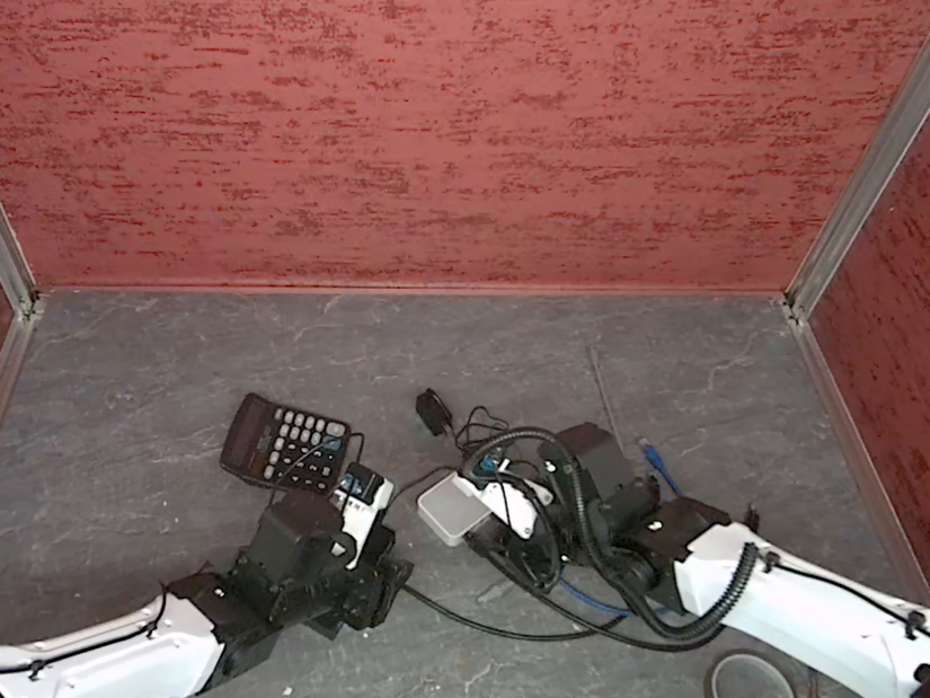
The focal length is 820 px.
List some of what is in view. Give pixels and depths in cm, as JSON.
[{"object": "black power adapter", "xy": [431, 408], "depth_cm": 106.2}, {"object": "black desk calculator", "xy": [269, 442], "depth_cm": 103.7}, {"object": "brown tape roll", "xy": [753, 697], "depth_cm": 86.2}]
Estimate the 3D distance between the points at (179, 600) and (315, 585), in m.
0.14
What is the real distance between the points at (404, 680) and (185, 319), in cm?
61.3
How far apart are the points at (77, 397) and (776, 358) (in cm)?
99.0
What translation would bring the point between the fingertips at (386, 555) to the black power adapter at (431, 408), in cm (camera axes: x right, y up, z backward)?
6.0, 14.7, -19.3
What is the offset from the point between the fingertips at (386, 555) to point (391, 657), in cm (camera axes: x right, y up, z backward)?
0.6, -11.7, -2.2
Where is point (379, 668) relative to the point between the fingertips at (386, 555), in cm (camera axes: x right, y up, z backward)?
-0.7, -12.4, -1.0
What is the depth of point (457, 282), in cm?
127.1
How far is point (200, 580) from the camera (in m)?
0.66
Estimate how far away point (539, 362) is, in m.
1.16
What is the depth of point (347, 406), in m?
1.11
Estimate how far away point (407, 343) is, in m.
1.18
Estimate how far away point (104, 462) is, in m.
1.05
